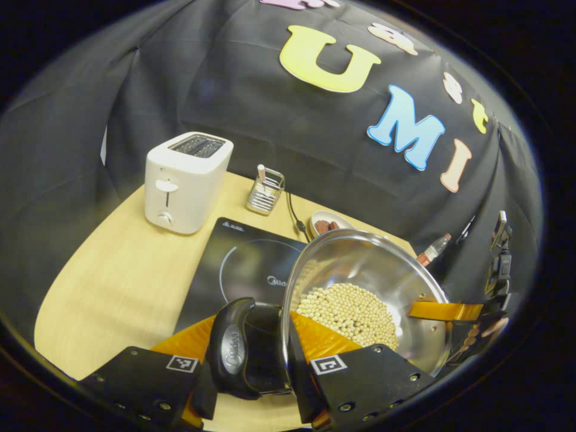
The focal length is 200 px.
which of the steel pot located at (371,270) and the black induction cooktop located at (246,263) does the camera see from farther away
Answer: the black induction cooktop
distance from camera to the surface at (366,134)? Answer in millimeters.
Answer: approximately 628 millimeters
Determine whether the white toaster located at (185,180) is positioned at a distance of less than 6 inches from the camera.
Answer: no
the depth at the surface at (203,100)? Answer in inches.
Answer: approximately 19.3 inches
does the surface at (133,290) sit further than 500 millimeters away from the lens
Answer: no
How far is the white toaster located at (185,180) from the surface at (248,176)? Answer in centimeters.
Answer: approximately 43.8 centimeters
